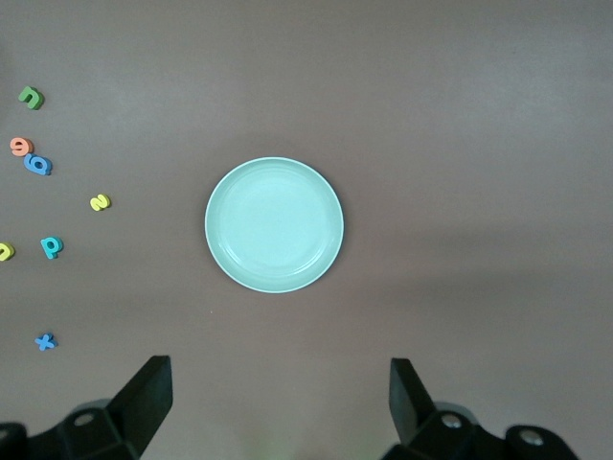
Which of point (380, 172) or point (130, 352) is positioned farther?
point (130, 352)

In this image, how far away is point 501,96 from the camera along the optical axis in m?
0.520

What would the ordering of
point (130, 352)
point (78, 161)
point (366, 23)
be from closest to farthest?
point (366, 23) → point (78, 161) → point (130, 352)

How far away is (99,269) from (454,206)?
552mm

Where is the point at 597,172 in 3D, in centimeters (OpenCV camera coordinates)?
(42.7, -8.8, 54.3)

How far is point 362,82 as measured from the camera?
1.690 feet

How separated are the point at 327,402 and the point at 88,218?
0.481m

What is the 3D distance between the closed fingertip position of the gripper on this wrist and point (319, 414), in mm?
530

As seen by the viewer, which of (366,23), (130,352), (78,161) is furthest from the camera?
(130,352)

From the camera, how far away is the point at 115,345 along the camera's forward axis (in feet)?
1.968

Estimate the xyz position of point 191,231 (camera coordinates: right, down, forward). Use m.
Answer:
(-0.178, 0.000, 0.559)

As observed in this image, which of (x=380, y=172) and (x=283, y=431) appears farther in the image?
(x=283, y=431)

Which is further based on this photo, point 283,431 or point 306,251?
point 283,431

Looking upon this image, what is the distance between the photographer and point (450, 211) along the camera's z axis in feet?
1.819

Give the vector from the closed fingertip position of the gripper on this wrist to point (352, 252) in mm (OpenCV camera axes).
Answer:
(78, -28, 403)

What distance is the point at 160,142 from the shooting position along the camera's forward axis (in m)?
0.531

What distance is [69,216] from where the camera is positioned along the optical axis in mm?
553

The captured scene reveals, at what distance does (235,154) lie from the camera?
21.07 inches

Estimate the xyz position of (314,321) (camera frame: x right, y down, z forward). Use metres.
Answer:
(0.009, 0.143, 0.591)

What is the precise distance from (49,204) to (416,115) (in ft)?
1.822

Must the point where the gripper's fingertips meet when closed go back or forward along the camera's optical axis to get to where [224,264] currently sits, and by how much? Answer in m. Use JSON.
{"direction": "forward", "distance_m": 0.386}

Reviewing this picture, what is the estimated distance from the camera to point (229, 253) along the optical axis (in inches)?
21.87

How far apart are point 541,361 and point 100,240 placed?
2.410 ft

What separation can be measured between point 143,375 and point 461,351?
58.3 cm

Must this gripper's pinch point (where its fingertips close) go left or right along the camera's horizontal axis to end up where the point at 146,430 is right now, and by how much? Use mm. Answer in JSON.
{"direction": "left", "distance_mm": 45}

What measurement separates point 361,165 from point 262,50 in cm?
20.9

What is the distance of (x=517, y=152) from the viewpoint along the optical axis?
0.537m
